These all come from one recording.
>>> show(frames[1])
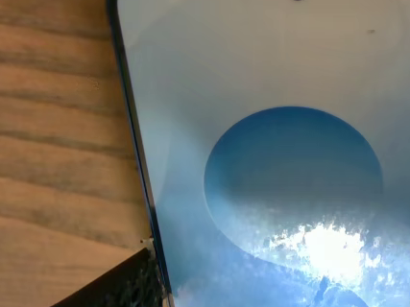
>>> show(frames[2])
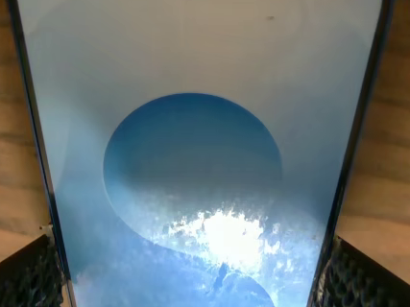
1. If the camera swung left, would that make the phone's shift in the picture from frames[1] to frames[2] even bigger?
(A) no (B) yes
A
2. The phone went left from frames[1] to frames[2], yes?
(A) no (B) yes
B
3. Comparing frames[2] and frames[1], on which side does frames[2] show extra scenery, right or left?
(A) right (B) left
A
